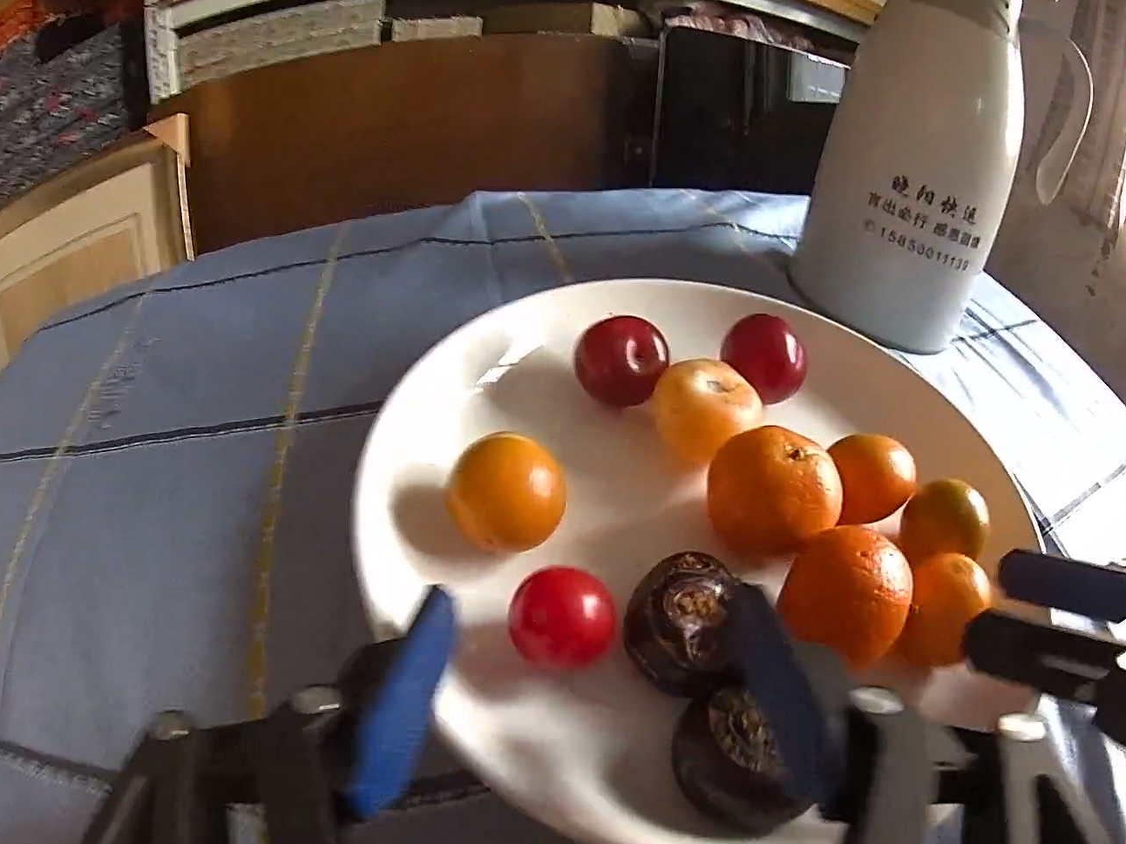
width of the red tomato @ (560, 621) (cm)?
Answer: Around 2.6 cm.
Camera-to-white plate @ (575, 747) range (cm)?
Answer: Around 12.1 cm.
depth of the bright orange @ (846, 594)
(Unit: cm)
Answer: Around 12.4 cm.
